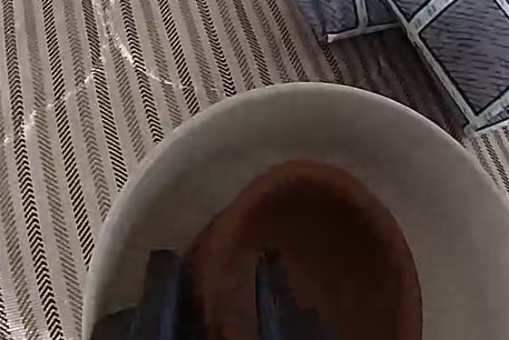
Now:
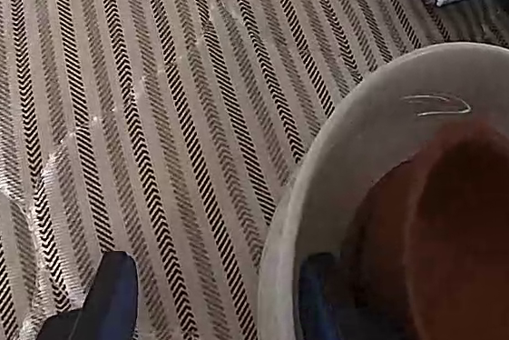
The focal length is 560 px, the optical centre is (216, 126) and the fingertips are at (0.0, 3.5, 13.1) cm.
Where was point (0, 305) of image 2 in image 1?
out of view
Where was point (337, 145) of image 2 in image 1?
[170, 177]
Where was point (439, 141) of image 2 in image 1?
[271, 175]
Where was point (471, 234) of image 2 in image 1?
[315, 267]
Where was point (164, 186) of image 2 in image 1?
[43, 211]
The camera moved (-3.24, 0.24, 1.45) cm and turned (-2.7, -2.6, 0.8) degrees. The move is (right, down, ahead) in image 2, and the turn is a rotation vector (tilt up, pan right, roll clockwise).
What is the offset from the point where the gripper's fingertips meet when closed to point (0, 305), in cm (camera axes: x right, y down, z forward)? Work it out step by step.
Same point in image 1: out of view, so can't triangulate
Estimated depth ≈ 13.9 cm
Right of the camera ≈ -5.9 cm
Down from the camera ≈ 4.9 cm
Offset = (right, down, depth) − fingertips = (-5.9, 4.9, 13.9) − (0.0, 3.5, 13.1) = (-5.9, 1.4, 0.8) cm
Between the fingers? no
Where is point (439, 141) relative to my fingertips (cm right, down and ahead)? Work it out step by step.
Same point in image 1: (271, 175)
Lens distortion: too large to triangulate
Estimated depth ≈ 12.1 cm
Right of the camera ≈ 5.1 cm
Down from the camera ≈ 0.3 cm
Offset = (right, down, depth) − fingertips = (5.1, 0.3, 12.1) − (0.0, 3.5, 13.1) = (5.1, -3.2, -1.0) cm
Between the fingers? no
